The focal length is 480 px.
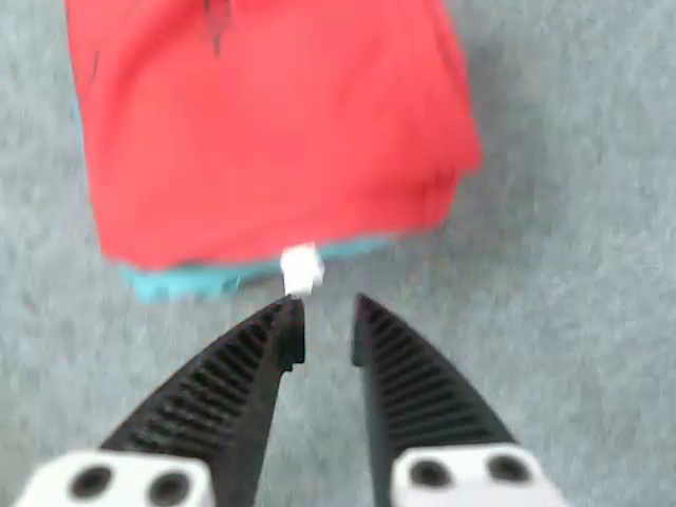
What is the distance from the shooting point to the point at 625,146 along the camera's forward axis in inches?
12.30

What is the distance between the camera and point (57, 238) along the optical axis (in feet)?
0.952

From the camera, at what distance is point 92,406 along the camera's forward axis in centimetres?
29.2

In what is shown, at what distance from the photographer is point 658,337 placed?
314mm

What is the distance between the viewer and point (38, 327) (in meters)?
0.289

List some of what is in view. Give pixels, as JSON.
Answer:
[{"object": "white tag", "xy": [301, 269]}, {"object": "teal hem", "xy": [186, 282]}, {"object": "red shirt", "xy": [264, 128]}]

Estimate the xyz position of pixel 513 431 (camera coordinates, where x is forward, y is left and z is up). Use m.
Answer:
(0.308, -0.116, -0.117)

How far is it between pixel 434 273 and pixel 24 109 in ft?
0.884

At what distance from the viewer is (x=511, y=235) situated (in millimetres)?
308

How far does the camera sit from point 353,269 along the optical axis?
0.301 meters

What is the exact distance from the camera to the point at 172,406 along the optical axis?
0.092m

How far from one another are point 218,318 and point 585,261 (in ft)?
0.777

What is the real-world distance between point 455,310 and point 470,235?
49 millimetres

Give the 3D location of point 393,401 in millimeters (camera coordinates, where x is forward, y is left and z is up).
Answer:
(96, -12, -31)

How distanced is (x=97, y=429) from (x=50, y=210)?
13.5 cm

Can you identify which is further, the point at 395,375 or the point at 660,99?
the point at 660,99

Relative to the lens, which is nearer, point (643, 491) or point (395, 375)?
point (395, 375)
